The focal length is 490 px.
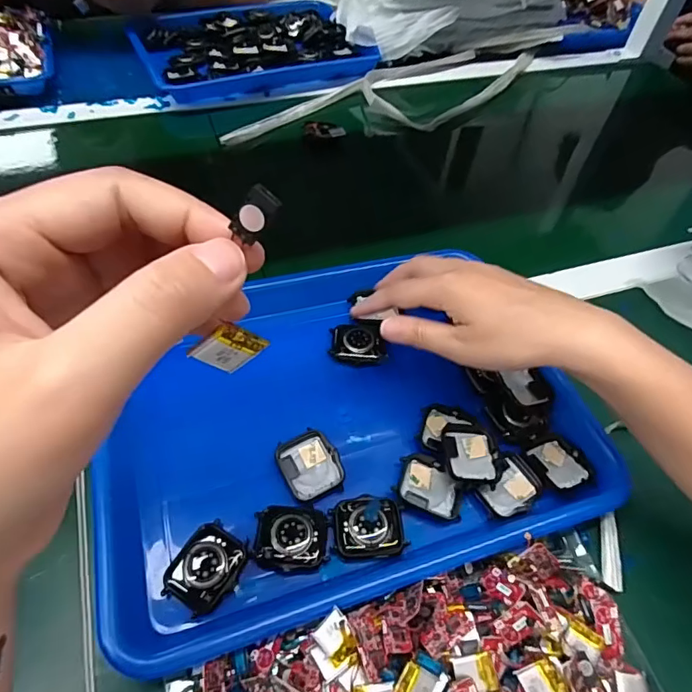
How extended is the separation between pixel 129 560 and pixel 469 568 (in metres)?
0.20

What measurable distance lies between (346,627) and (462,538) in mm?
93

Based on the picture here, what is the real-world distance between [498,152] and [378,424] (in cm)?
152.7

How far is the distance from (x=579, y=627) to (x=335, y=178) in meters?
0.95

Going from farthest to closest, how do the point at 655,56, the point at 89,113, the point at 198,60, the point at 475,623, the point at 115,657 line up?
the point at 655,56
the point at 198,60
the point at 89,113
the point at 475,623
the point at 115,657

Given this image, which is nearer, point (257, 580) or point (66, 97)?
point (257, 580)

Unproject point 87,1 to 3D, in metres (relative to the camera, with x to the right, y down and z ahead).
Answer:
(-0.368, -0.490, 0.695)

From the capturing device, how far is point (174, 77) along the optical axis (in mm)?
670

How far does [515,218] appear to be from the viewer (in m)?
1.71

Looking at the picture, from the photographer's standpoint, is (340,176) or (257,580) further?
(340,176)

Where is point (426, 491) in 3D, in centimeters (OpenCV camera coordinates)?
(5.4, 9.6, 32.1)

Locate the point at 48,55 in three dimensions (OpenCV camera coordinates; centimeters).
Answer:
(-40.0, -39.0, 65.6)

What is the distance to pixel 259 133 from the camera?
59.9 cm

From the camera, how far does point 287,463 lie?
1.061 feet

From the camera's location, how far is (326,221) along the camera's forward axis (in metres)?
1.08

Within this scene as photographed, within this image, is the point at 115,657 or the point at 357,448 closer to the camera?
the point at 115,657

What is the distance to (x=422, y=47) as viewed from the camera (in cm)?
72.6

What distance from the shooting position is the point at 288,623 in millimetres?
278

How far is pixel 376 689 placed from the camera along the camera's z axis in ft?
0.78

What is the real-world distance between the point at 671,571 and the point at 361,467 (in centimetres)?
22.1

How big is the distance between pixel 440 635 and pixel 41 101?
2.438 feet

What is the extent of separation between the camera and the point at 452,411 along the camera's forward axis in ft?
1.15

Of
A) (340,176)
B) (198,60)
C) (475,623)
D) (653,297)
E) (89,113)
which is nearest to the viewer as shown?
(475,623)
